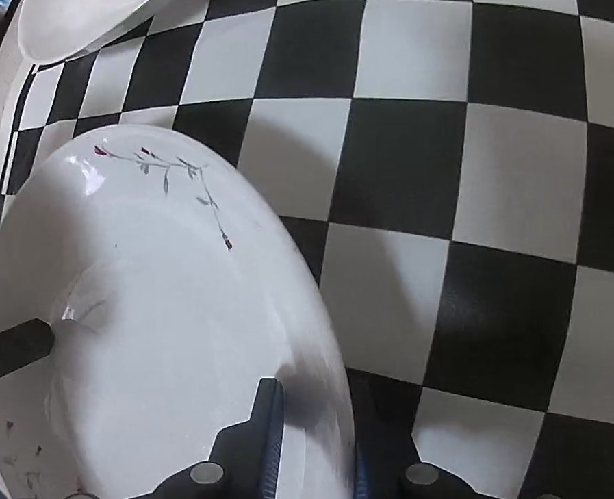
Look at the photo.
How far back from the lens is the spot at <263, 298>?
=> 14 cm.
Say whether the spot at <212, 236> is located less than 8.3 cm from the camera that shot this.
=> Nope.
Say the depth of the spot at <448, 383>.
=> 13 cm.
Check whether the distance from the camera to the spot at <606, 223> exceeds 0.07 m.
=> Yep.
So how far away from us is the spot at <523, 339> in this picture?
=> 12 cm.
